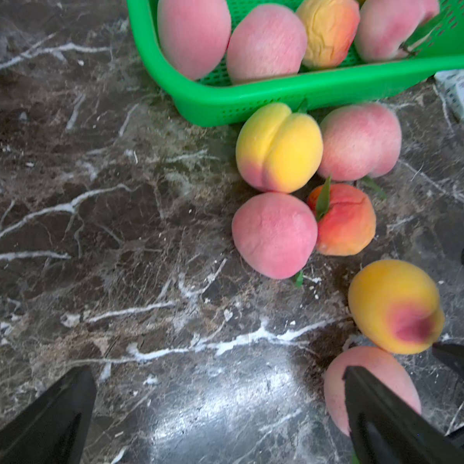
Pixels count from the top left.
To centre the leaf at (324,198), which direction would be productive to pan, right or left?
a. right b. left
a
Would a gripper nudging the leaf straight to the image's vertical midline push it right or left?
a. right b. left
b
